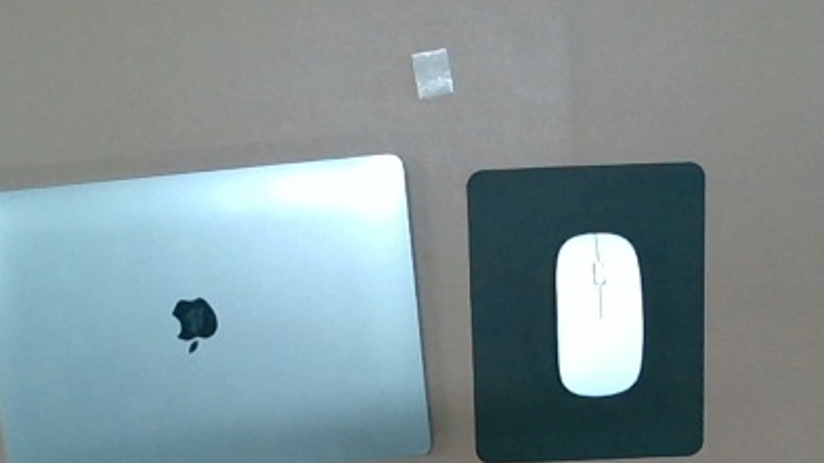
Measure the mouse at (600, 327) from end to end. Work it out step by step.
True size ≈ 11.3 cm
Endpoints: (596, 233), (603, 394)
Size in pixels = sqrt((603 - 596)^2 + (394 - 233)^2) = 161 px
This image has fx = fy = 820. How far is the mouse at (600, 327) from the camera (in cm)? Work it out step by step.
Depth = focal length * true size / size in pixels = 820 * 11.3 / 161 = 57.6 cm
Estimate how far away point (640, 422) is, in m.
0.580
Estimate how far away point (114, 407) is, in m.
0.571
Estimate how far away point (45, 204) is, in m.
0.550
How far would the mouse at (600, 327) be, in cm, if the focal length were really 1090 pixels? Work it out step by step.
Depth = focal length * true size / size in pixels = 1090 * 11.3 / 161 = 76.5 cm
